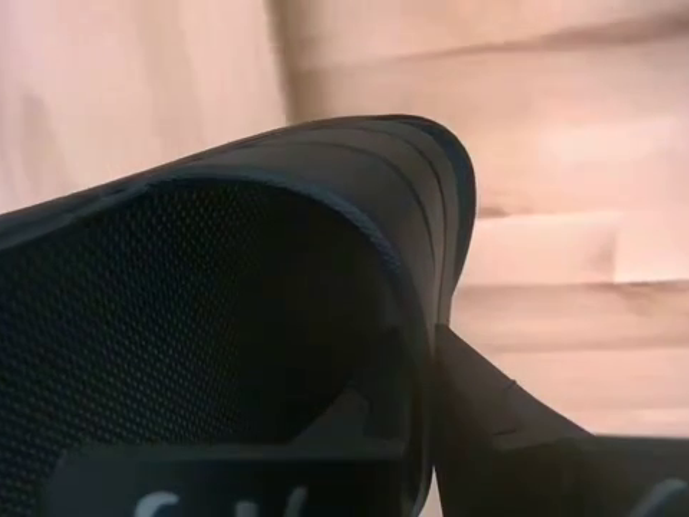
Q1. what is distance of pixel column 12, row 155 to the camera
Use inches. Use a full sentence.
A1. The distance from the camera to pixel column 12, row 155 is 10 in.

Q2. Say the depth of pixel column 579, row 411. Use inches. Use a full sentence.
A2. In camera coordinates, pixel column 579, row 411 has a depth of 12 in.

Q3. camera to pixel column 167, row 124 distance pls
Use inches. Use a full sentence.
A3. The distance from the camera to pixel column 167, row 124 is 10 in.

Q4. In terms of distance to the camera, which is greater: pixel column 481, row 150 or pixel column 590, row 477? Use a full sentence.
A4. Comparing pixel column 481, row 150 with pixel column 590, row 477, the object at greater depth is pixel column 481, row 150.

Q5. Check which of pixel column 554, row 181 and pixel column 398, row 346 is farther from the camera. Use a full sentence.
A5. Of pixel column 554, row 181 and pixel column 398, row 346, the one with the larger depth is pixel column 554, row 181.

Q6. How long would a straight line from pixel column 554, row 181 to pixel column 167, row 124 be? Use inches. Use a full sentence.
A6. The vector from pixel column 554, row 181 to pixel column 167, row 124 has a length of 8 in.

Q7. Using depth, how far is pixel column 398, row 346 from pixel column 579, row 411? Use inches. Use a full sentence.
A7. Taking depth into account, pixel column 398, row 346 and pixel column 579, row 411 are 11 in apart.

